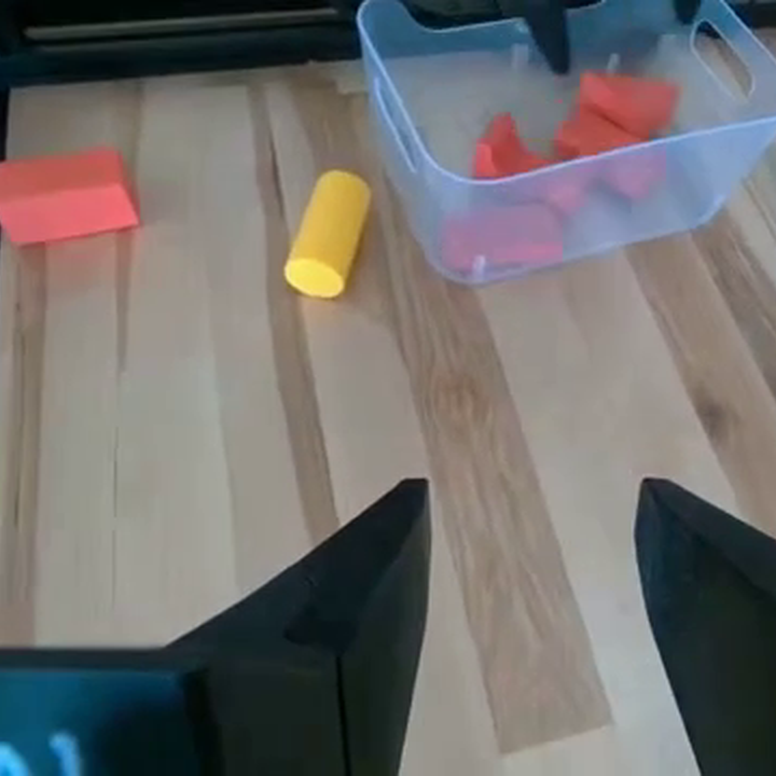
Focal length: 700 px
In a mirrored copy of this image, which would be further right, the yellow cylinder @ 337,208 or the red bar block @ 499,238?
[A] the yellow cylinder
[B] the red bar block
[A] the yellow cylinder
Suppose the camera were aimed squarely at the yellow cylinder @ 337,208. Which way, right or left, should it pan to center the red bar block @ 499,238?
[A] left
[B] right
[B] right
